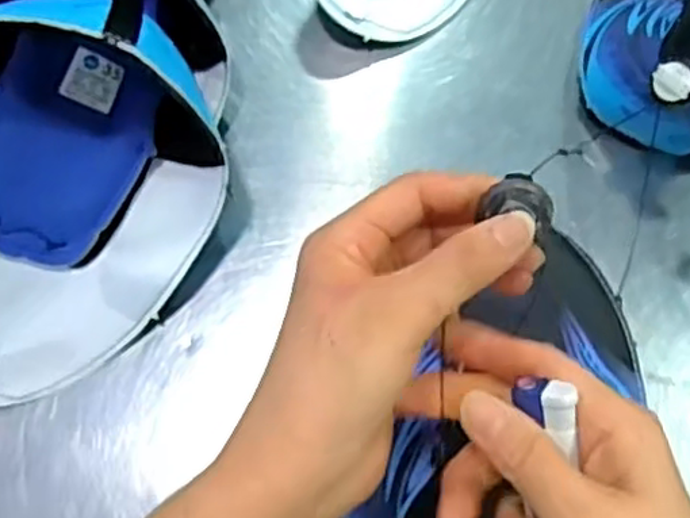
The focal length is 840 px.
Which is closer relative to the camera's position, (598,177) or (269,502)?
(269,502)

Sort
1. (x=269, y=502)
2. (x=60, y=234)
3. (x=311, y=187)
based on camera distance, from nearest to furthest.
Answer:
1. (x=269, y=502)
2. (x=60, y=234)
3. (x=311, y=187)

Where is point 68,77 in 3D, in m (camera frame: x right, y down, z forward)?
(-0.142, -0.095, 0.447)

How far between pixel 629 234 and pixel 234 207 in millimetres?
224

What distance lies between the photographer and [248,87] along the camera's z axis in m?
0.50

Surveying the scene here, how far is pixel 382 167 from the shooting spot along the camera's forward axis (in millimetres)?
493

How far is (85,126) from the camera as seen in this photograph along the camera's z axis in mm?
447

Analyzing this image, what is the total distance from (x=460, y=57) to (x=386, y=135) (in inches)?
2.77

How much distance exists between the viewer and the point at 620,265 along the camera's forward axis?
0.45m

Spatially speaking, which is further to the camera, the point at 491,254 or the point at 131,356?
the point at 131,356

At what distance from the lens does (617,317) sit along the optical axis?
43.8 centimetres

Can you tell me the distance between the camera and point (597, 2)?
20.06 inches

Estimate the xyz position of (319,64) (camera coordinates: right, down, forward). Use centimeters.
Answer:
(-1.5, -12.0, 51.0)

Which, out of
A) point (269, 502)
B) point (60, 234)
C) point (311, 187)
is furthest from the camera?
point (311, 187)

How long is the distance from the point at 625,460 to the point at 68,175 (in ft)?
1.01

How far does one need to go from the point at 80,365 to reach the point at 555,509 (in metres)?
0.27

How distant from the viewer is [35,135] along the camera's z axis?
0.43 meters

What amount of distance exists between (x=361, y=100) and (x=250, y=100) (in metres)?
0.07

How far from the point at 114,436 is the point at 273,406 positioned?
185mm

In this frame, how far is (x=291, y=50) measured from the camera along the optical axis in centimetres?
51.1

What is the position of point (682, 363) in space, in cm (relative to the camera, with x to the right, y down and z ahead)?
(18.0, 5.6, 43.4)

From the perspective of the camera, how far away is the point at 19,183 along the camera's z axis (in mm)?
433
